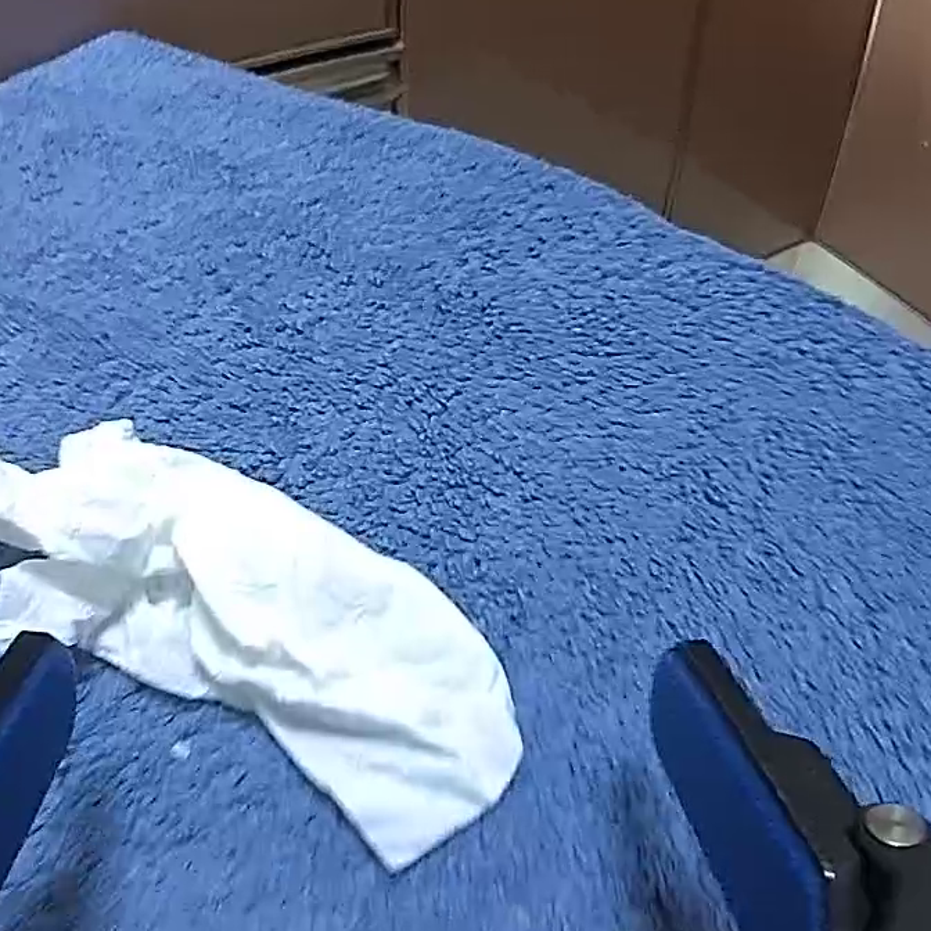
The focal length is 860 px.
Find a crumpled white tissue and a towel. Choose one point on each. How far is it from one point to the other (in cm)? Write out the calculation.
Crumpled white tissue: at (248, 625), depth ≈ 14.5 cm
Towel: at (484, 334), depth ≈ 21.8 cm
Gap in the image plane ≈ 7.7 cm
Depth gap = 21.8 - 14.5 = 7.3 cm
Straight-line distance = √(gap in the image plane² + depth gap²) = √(7.7² + 7.3²) = 10.6 cm
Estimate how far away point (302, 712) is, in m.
0.141
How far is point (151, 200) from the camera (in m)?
0.273
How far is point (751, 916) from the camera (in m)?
0.076
